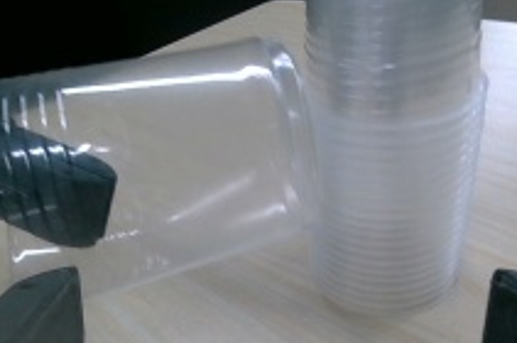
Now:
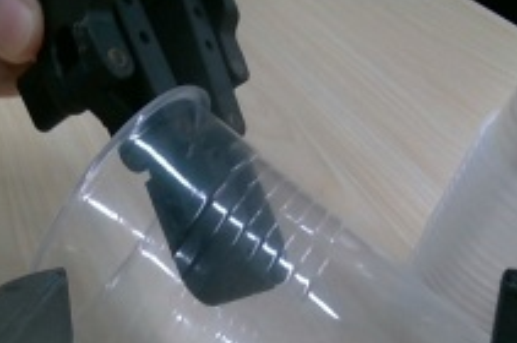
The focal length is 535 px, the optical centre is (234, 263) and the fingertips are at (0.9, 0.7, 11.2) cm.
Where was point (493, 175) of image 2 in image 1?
[324, 125]
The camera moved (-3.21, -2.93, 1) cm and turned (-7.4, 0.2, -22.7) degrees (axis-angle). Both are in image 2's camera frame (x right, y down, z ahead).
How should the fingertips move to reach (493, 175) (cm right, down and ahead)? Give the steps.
Match in image 1: (324, 125)
Lens distortion: small
Without the rotation = (324, 125) rotated by (7.4, -0.2, 22.7) degrees = (387, 98)
Shift in x = 387 - 493 = -106 px
Pixels from centre = 387 - 234 = 153 px
Depth = (focal length * move right - pixels from centre * move ahead) / shift = (535 * (-3.21) - 153 * 1) / (-106) = (-1717.35 - 153) / (-106) = -1870.35 / (-106) = 17.6 cm
Right of the camera = (x - centre x) * depth / focal length = (493 - 234) * 17.6 / 535 = 8.5 cm
Down from the camera = (y - centre y) * depth / focal length = (175 - 263) * 17.6 / 535 = -2.9 cm
Offset = (right, down, depth) - fingertips = (8.5, -2.9, 17.6) - (0.9, 0.7, 11.2) = (7.6, -3.6, 6.4) cm
Between the fingers? no
